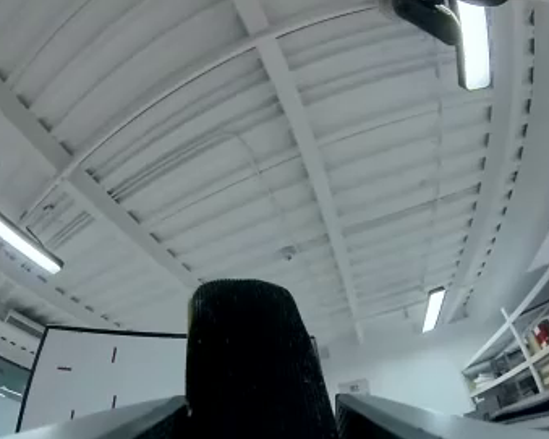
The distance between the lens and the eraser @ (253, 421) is 6.8cm.
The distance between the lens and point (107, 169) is 161.8cm.
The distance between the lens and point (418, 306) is 335.7cm.
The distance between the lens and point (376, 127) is 169.3cm.
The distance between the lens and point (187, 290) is 224.6cm.
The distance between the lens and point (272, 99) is 152.5cm.
